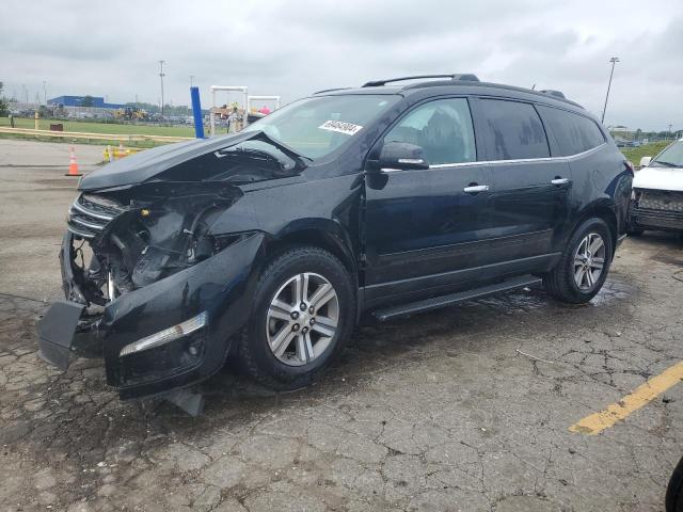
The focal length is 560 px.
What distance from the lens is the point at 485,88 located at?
14.5 ft

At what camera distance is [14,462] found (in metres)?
2.60

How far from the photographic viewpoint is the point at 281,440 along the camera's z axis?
2.83 meters

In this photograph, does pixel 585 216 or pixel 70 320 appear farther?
pixel 585 216

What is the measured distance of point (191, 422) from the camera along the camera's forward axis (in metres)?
2.97

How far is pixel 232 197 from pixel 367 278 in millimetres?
1072

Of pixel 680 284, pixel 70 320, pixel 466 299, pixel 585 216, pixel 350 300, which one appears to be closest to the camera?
pixel 70 320

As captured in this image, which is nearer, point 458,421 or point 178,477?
point 178,477

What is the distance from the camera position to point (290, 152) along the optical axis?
3.43m

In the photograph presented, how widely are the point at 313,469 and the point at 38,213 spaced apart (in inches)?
308

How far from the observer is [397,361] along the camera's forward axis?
152 inches

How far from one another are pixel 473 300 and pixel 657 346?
148 centimetres

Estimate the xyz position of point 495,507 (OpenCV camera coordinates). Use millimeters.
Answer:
(655, 1067, 2391)

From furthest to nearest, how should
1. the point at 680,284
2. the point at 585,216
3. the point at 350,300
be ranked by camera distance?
1. the point at 680,284
2. the point at 585,216
3. the point at 350,300

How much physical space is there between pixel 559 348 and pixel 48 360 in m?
3.42

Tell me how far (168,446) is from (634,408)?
2630mm

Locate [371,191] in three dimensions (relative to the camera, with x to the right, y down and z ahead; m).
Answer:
(0.19, -0.41, 3.56)

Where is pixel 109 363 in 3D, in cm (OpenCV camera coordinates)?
(-114, 53, 277)

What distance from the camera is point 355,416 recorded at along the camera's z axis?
309 cm

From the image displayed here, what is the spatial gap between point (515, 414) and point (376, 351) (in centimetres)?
113

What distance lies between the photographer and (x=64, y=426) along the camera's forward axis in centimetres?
289

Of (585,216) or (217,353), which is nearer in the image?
(217,353)

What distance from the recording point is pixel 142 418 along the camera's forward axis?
2.99 meters
